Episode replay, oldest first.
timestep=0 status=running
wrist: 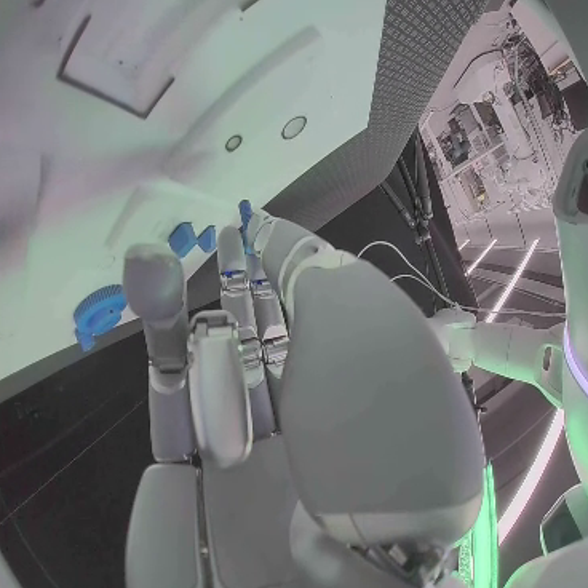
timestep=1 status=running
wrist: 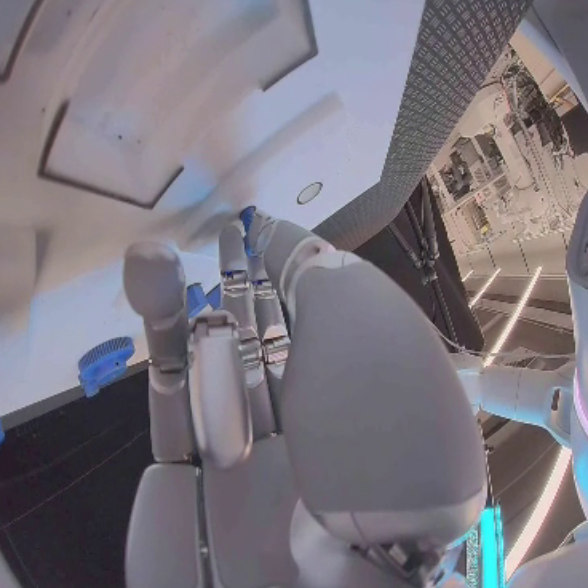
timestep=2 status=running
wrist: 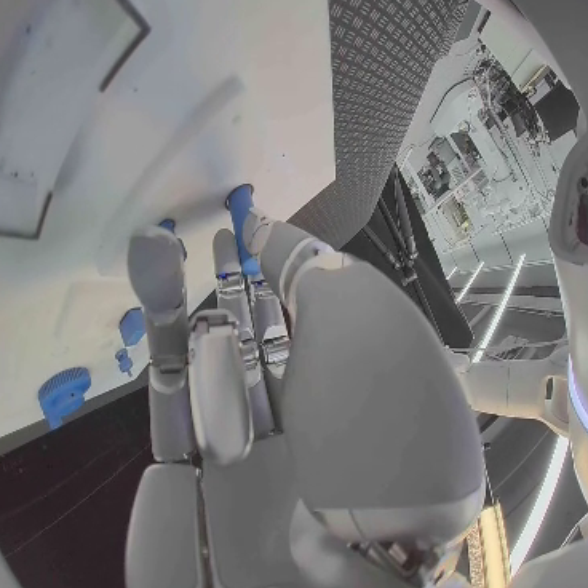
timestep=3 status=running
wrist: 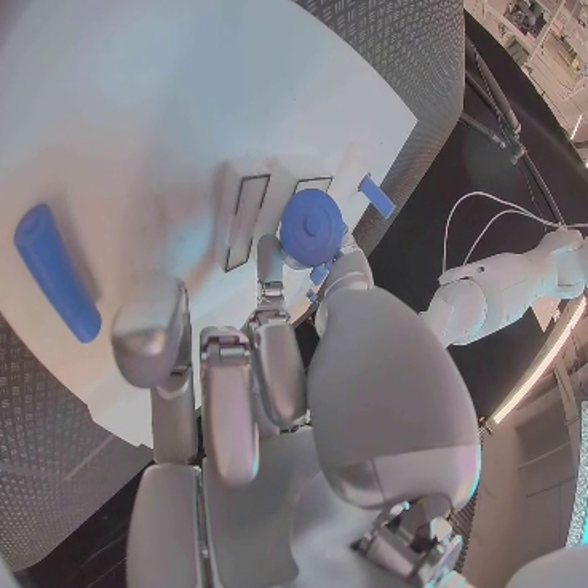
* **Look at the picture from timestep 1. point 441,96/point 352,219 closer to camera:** point 441,96
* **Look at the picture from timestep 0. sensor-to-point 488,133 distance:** 1874 mm
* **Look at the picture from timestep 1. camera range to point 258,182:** 113 mm
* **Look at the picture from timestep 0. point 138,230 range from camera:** 137 mm
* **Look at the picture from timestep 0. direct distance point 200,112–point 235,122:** 25 mm
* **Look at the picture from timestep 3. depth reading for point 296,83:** 88 mm
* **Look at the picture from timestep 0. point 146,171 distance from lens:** 104 mm
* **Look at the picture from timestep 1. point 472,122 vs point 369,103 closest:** point 369,103
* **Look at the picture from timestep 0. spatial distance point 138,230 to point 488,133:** 3657 mm
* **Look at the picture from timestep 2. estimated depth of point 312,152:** 158 mm
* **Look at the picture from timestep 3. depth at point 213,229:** 116 mm
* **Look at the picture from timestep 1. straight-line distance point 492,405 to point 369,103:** 505 mm
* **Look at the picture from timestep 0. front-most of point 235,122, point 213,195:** point 235,122
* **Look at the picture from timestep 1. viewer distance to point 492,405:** 307 mm
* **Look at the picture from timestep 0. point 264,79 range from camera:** 97 mm
